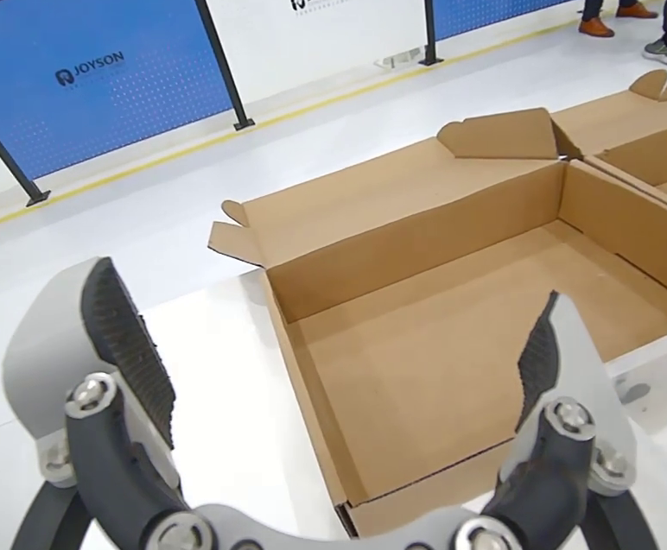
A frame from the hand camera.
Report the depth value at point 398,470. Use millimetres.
roughly 273 mm

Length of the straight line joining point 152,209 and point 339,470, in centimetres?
roughly 213.7 cm

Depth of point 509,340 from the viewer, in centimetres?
roughly 33.4 cm

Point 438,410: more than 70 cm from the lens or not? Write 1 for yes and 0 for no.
0

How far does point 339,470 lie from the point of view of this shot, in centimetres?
roughly 27.2 cm

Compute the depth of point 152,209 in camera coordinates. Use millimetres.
roughly 2129 mm

